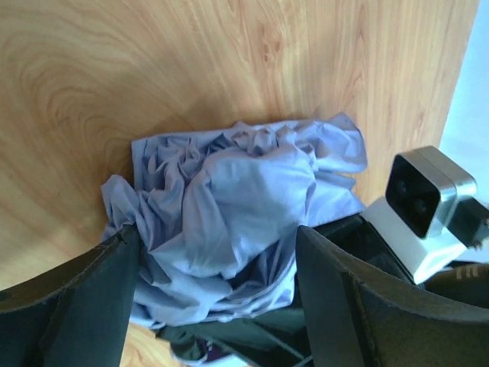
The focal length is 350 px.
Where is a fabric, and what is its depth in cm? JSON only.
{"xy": [241, 183], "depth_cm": 15.3}
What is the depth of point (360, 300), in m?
0.08
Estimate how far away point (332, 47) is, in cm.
25.0
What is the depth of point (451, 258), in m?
0.20
